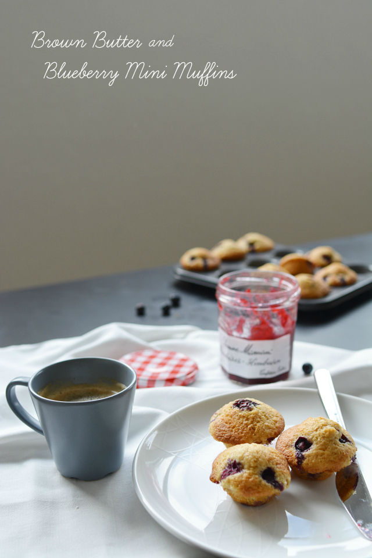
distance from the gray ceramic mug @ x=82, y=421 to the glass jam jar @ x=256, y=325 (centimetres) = 22
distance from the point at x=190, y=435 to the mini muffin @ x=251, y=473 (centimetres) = 9
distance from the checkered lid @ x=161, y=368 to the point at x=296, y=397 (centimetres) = 15
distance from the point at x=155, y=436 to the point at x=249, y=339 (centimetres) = 16
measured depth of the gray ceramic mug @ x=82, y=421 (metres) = 0.50
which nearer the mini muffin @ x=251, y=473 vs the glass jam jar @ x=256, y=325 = mini muffin
